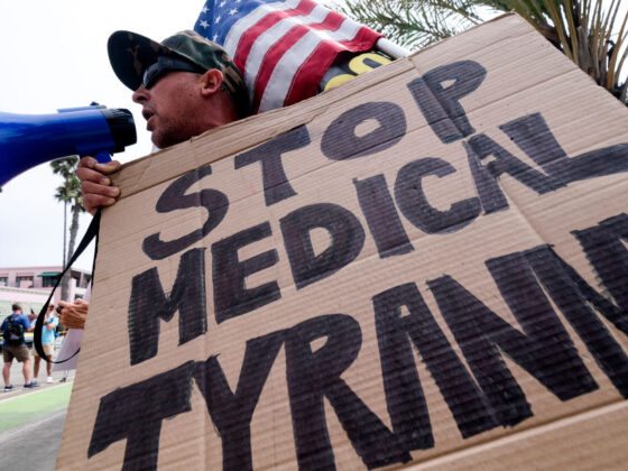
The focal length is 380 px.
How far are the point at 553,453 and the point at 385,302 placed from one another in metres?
0.30

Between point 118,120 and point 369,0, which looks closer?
point 118,120

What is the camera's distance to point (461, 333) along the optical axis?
580mm

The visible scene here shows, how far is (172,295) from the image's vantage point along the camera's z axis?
83 cm

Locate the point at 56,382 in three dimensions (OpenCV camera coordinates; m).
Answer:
(-4.23, 2.43, 6.53)

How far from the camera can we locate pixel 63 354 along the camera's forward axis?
169cm

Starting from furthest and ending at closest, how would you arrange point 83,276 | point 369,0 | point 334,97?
point 83,276, point 369,0, point 334,97

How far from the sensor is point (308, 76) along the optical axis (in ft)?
4.79

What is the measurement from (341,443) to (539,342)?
1.07ft

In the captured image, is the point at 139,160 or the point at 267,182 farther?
the point at 139,160

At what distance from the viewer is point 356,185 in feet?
2.66

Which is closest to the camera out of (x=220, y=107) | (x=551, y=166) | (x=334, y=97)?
(x=551, y=166)

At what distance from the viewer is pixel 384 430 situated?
0.55 meters

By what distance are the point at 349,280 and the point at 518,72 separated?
609mm

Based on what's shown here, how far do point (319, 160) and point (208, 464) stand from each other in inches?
24.8

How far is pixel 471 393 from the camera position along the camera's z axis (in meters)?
0.53

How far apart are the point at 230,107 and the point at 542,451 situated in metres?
1.46

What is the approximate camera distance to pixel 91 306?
890mm

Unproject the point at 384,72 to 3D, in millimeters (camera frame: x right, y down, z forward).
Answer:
(181, -418, 964)

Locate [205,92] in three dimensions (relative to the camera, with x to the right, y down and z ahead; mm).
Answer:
(-390, -519, 1406)

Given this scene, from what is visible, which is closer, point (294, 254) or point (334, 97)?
point (294, 254)

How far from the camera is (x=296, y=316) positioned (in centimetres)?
69

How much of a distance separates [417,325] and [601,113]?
1.81 feet
